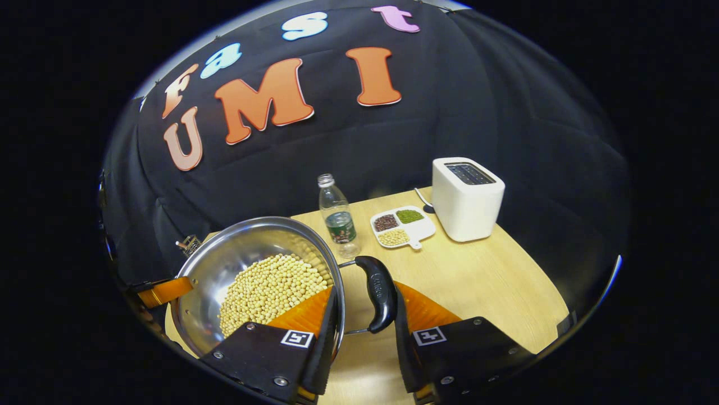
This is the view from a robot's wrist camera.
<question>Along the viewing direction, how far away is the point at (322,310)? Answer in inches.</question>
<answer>about 3.8 in</answer>
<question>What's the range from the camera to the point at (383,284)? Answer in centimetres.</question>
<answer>about 12.0 cm</answer>
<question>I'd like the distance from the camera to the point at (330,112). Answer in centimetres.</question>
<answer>about 52.3 cm</answer>
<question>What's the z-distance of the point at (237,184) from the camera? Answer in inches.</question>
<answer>about 22.8 in</answer>
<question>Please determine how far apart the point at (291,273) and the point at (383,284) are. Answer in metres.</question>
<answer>about 0.140 m</answer>
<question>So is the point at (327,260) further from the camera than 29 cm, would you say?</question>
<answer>no</answer>
